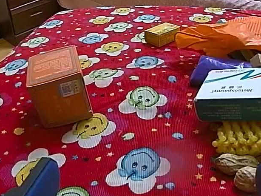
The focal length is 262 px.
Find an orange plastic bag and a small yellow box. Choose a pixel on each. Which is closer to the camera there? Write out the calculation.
Orange plastic bag: pixel (239, 37), depth ≈ 23.6 cm
Small yellow box: pixel (161, 33), depth ≈ 31.4 cm
Depths: 23.6 < 31.4
Closer to the camera: orange plastic bag
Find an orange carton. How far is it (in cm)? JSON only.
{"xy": [58, 86], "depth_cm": 18.2}
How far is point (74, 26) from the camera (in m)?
0.391
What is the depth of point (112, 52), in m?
0.313
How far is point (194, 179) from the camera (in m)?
0.158
